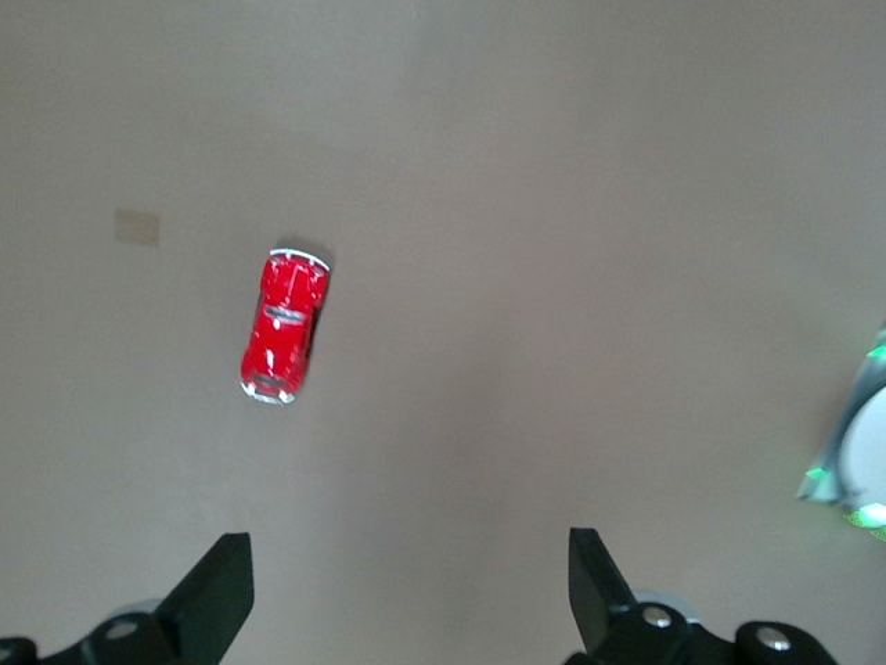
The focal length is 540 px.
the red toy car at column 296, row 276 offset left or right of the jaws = Left: 0.098m.
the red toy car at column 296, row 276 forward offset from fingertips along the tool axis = 0.229m.
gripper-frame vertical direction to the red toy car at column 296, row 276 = Up.
